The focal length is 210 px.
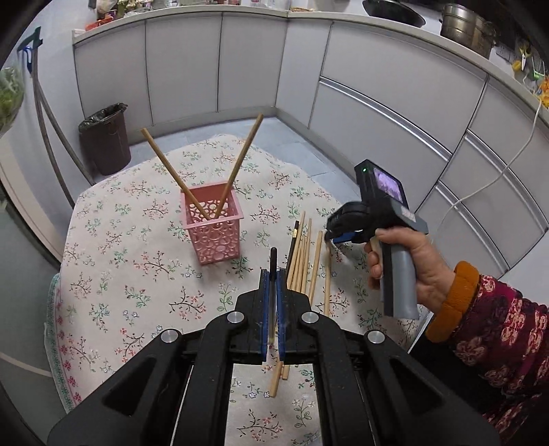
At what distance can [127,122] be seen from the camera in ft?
2.891

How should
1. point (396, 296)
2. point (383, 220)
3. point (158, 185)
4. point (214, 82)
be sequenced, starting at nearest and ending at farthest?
point (396, 296), point (383, 220), point (158, 185), point (214, 82)

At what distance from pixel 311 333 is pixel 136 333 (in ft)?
0.955

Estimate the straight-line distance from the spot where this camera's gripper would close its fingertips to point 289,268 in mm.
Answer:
211

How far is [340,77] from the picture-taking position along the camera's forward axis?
770 millimetres

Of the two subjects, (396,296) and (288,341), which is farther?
(396,296)

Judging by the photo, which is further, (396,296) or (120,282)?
(120,282)

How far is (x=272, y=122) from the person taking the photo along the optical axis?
1.321 m

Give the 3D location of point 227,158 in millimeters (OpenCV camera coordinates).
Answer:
(-118, -165, 504)

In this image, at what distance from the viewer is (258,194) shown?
439mm

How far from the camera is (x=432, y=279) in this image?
0.189m

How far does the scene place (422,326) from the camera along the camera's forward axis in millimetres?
281

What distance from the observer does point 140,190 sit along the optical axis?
1.316ft

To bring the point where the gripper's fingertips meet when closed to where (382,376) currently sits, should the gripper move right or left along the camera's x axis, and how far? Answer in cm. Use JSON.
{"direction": "right", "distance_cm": 3.2}

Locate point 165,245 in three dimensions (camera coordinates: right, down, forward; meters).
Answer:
(-0.190, 0.037, 0.334)

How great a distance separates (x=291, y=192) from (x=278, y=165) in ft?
0.356

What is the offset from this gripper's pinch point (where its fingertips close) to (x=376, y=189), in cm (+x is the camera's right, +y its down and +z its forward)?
(12.8, -7.8, 11.1)

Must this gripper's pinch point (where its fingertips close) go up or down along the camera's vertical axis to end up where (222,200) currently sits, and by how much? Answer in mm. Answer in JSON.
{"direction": "up", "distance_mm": 69}

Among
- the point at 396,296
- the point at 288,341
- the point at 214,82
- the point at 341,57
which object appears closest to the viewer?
the point at 288,341

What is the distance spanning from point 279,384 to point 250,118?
4.747 ft

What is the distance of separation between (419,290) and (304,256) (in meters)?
0.201

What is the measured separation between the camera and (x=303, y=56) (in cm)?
88.7

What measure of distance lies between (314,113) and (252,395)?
1.181 m

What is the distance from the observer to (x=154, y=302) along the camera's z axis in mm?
267

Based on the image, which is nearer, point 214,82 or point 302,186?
point 302,186

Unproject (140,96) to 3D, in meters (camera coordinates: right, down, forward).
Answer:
(-0.726, -0.694, 0.816)

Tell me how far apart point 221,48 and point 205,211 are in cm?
110.6
